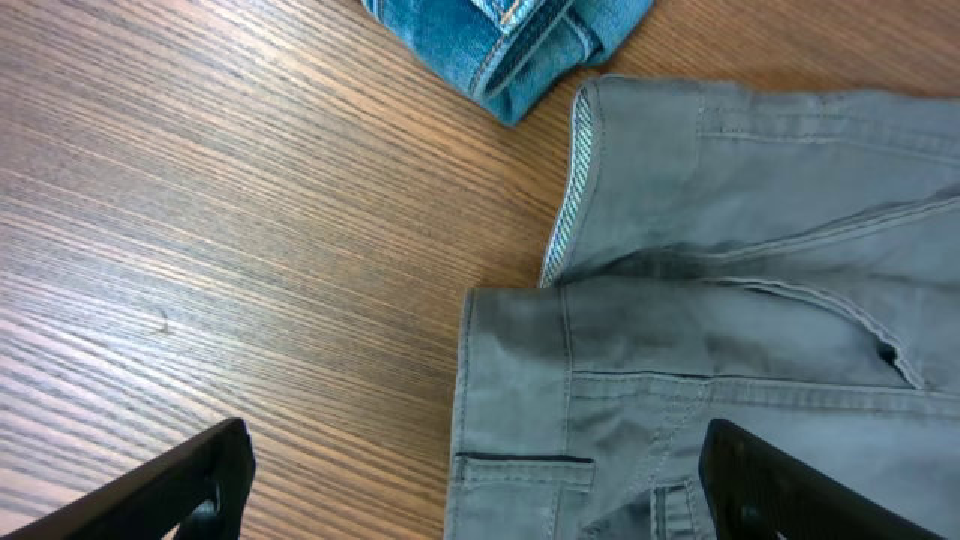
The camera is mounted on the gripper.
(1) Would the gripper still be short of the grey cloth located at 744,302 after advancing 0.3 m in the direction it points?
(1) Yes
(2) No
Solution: 2
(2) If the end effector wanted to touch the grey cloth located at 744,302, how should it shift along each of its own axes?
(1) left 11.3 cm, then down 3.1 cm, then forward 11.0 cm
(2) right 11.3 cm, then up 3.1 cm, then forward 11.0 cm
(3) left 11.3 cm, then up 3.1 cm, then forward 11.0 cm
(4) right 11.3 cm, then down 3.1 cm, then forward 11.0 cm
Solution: 4
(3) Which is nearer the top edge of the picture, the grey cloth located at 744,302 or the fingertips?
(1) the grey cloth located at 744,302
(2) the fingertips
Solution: 1
